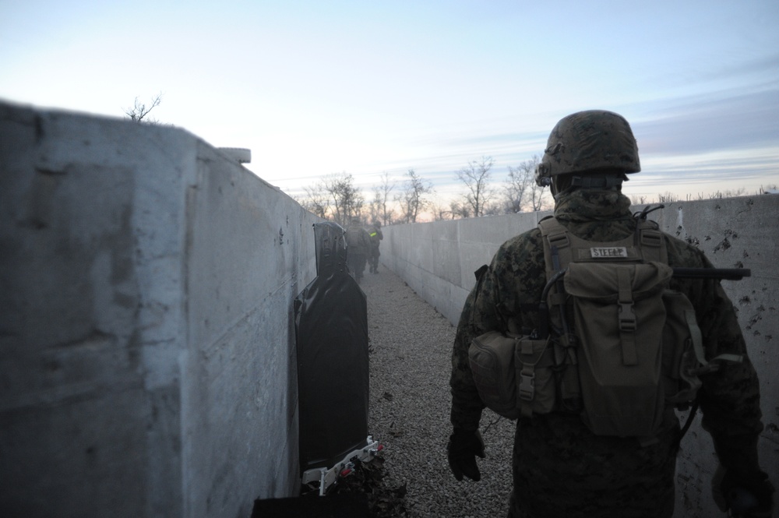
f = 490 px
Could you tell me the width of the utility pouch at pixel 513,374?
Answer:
0.21 m
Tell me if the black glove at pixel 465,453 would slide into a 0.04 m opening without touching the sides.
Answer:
No
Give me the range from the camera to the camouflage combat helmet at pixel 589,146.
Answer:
1.29 m
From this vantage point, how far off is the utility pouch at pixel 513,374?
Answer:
1.21 m
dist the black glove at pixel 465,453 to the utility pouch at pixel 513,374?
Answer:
0.36 m
